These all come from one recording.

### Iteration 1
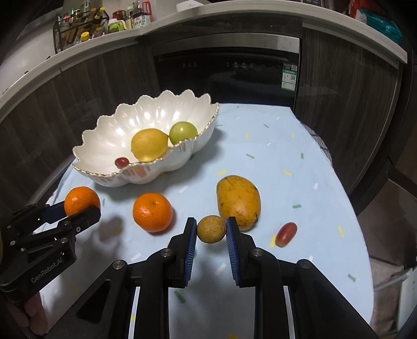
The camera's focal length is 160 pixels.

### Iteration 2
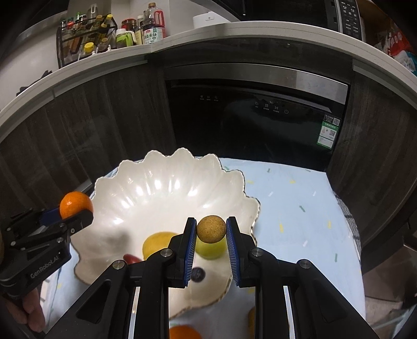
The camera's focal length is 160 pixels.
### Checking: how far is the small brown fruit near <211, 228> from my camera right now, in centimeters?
Approx. 10.7 cm.

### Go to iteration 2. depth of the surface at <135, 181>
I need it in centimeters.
Approx. 28.4 cm.

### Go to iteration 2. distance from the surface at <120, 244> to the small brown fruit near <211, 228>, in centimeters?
Approx. 19.9 cm.

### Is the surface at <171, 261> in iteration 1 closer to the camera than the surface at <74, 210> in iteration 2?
Yep.

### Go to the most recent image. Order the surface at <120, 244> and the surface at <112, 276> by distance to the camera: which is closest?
The surface at <112, 276>.

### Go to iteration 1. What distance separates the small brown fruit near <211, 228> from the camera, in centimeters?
Approx. 10.8 cm.

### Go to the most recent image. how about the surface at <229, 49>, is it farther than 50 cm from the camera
Nope.

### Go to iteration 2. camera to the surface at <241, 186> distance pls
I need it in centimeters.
Approx. 23.0 cm.

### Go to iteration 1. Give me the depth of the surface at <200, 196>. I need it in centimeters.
Approx. 21.0 cm.

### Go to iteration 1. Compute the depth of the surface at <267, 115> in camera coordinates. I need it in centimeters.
Approx. 34.9 cm.

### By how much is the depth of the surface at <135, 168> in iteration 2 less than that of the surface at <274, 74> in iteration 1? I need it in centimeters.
8.6 cm.

